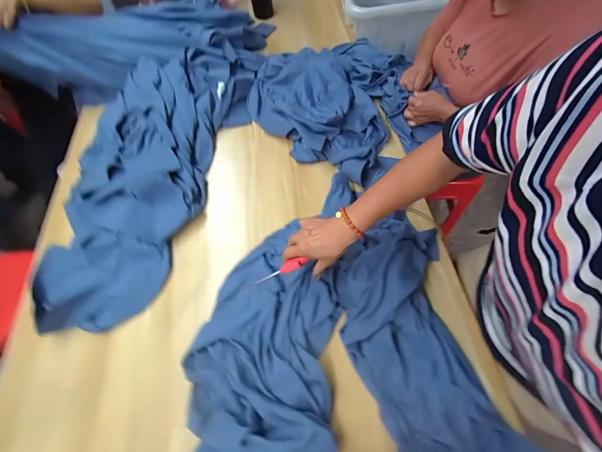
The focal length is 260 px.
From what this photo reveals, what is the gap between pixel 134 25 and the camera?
2.505ft

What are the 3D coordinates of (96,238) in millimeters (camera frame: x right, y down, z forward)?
(-496, 29, 631)

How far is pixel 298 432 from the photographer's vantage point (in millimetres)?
426

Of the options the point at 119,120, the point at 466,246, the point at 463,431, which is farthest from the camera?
the point at 466,246

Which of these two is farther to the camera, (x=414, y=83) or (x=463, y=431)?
(x=414, y=83)

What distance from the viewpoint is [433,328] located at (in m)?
0.502

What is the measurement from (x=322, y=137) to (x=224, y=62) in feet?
1.352

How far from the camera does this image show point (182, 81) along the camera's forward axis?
29.82 inches

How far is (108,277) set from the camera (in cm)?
60.0

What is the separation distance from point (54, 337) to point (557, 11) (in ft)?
4.023

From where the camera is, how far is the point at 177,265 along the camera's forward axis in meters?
0.657

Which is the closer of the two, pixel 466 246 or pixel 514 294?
pixel 514 294

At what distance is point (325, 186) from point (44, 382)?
73.6 cm

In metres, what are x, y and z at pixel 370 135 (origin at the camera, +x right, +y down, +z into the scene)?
(0.194, -0.252, 0.724)

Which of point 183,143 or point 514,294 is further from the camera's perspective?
point 183,143

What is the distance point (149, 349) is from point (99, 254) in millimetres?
254

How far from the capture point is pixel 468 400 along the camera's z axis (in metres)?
0.443

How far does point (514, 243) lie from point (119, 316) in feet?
2.375

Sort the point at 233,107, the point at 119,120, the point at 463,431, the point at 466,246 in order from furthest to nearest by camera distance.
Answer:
the point at 466,246 → the point at 233,107 → the point at 119,120 → the point at 463,431

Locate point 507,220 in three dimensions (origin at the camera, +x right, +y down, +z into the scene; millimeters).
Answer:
(217, -6, 273)

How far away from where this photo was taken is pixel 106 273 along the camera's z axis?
0.602m

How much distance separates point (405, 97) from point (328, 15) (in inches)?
24.10

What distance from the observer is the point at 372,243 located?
1.882 feet
